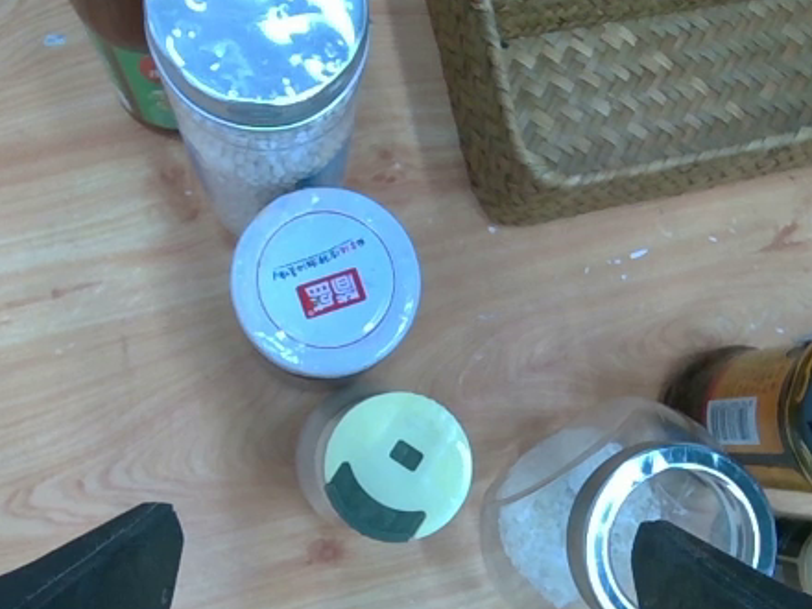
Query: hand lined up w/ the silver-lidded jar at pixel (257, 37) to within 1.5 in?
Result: No
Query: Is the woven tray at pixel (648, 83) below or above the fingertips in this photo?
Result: The woven tray at pixel (648, 83) appears above the fingertips in the photo.
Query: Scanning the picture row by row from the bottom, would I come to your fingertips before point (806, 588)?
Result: No.
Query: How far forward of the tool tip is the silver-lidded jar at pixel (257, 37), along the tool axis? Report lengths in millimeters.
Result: Along the gripper's pointing direction, the silver-lidded jar at pixel (257, 37) lies ahead of the fingertips by 119 mm.
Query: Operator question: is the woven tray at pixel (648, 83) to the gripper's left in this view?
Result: No
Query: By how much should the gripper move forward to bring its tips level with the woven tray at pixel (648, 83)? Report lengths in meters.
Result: In the gripper's forward direction, the gap from the tips to the woven tray at pixel (648, 83) measures 0.280 m.
